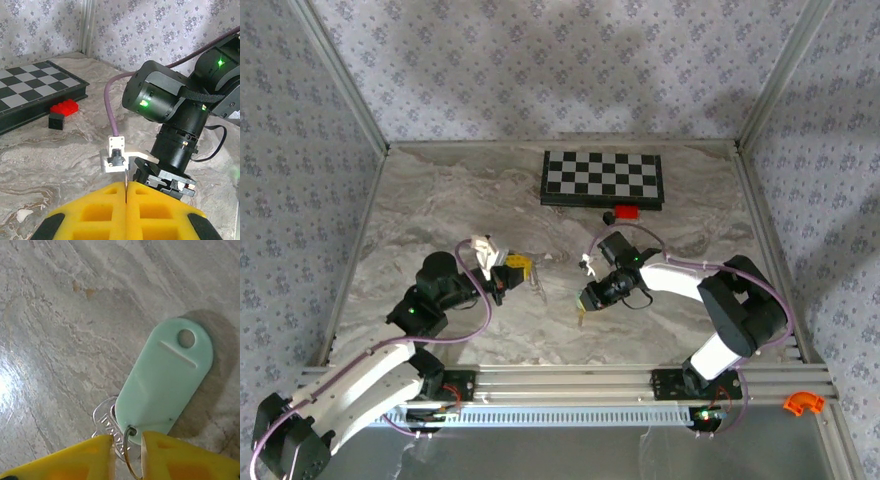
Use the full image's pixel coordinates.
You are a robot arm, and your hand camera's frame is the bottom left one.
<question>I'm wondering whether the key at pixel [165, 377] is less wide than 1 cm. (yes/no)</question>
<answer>No</answer>
